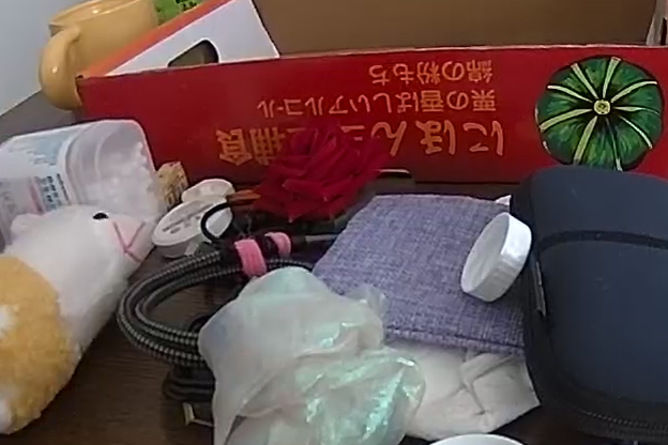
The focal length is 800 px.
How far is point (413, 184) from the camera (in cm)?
39.4
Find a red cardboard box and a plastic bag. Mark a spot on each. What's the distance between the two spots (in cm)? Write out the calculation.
Red cardboard box: pixel (488, 70), depth ≈ 35.2 cm
Plastic bag: pixel (316, 403), depth ≈ 20.4 cm
Difference in the image plane ≈ 13.9 cm
Depth difference = 35.2 − 20.4 = 14.8 cm
Distance = √(difference in the image plane² + depth difference²) = √(13.9² + 14.8²) = 20.3 cm
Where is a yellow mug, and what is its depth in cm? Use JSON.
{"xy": [89, 31], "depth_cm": 57.0}
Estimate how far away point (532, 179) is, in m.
0.300
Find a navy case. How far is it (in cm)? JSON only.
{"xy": [642, 346], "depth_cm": 21.2}
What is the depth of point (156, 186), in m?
0.376
